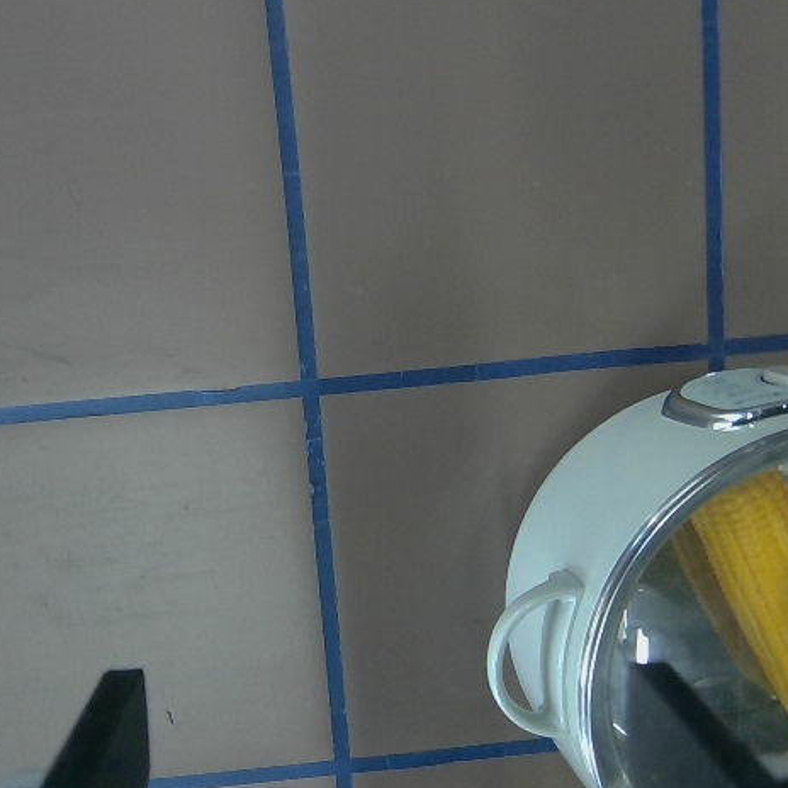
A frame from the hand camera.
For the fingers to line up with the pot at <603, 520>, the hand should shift 11.9 cm right.
